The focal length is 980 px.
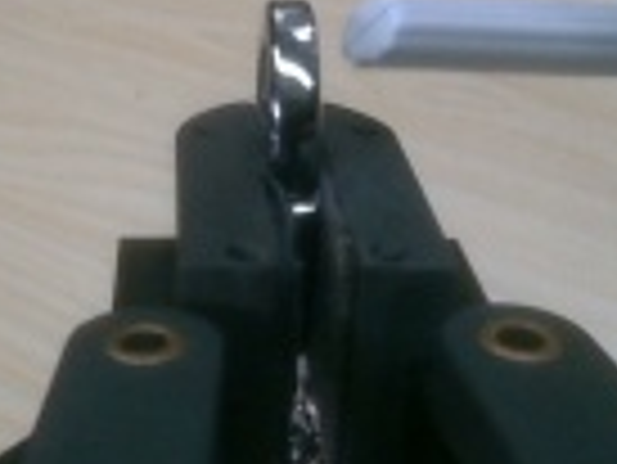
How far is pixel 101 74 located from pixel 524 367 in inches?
14.38

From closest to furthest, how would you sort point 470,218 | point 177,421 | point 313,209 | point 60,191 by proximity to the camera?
point 177,421, point 313,209, point 470,218, point 60,191

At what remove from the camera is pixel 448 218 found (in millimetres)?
332

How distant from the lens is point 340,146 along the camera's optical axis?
3.97 inches

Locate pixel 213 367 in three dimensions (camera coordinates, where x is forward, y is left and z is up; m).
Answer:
(0.070, 0.007, -0.009)

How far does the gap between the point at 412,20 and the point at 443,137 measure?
0.260 metres

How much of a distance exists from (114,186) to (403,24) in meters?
0.304

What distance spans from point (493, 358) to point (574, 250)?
0.823 feet

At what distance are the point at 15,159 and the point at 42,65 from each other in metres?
0.050

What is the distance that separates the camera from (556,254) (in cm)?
31.6

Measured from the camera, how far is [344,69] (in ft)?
1.228

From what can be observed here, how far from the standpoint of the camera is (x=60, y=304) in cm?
36.2

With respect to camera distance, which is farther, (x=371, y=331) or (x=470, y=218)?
(x=470, y=218)

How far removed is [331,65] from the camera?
377 millimetres

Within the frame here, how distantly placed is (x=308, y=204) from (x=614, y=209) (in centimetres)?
24.3

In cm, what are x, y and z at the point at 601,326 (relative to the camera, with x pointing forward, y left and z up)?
(30.1, -8.3, -2.6)

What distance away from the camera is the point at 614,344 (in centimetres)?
29.8

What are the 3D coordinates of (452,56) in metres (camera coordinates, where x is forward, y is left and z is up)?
(0.093, -0.013, 0.017)

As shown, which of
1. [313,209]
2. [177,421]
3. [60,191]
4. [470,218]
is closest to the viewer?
[177,421]

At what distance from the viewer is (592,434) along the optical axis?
0.215 ft

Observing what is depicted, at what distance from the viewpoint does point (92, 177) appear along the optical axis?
15.22 inches

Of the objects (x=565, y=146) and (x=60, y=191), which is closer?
(x=565, y=146)

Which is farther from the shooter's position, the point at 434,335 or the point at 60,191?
the point at 60,191
